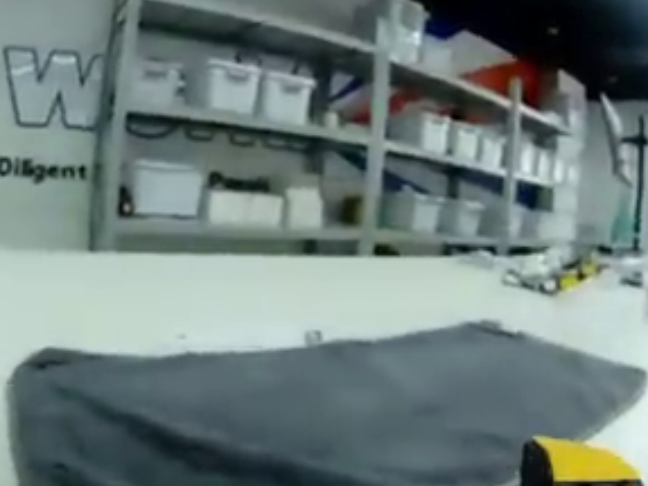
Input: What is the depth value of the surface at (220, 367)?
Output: 49 centimetres
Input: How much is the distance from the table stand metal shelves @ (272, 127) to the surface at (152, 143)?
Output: 78 centimetres
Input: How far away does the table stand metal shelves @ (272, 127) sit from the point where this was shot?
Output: 235 centimetres
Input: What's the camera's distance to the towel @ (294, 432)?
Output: 38 centimetres
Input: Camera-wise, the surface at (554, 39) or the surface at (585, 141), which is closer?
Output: the surface at (554, 39)
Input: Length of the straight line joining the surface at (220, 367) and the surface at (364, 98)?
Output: 314 centimetres
